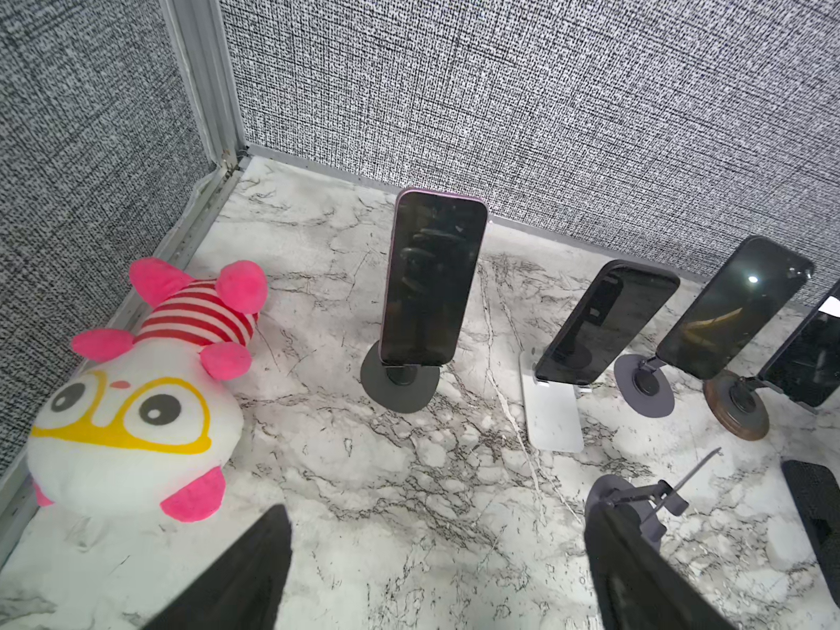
In which direction, left or right, would the plush toy travel across the frame if it were taken away from the middle? Answer: left
Judged from the camera's view, is the sentence 'the dark phone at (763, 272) is not on the gripper's right' false or true? Answer: false
Measuring distance in pixels from the image's bottom edge, which of the dark phone or the plush toy is closer? Answer: the plush toy
Which edge should a side-to-side scan start from, left or right, if the plush toy is meant to come after the dark phone? Answer: right
Suppose a radar at the camera lens pinged once. Would the echo off the dark phone arrive after the echo off the plush toy? Answer: yes
